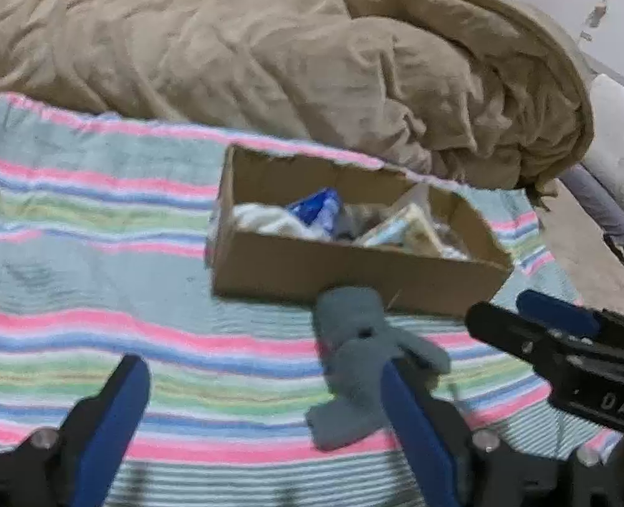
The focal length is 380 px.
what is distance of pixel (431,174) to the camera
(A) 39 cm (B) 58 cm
B
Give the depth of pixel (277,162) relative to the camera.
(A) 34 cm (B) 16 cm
A
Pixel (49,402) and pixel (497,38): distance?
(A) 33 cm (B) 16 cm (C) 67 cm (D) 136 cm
C
